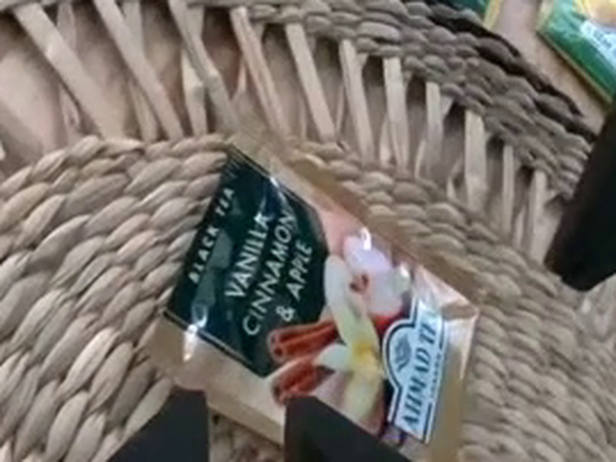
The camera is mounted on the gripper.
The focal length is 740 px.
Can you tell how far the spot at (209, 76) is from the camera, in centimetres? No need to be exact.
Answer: 16 cm
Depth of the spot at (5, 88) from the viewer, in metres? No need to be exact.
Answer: 0.13 m
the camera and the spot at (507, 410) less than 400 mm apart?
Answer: Yes
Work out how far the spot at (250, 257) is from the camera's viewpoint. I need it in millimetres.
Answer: 148 mm
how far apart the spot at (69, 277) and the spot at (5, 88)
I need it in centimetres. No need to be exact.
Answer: 4 cm
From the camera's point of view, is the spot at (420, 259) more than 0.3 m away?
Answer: No
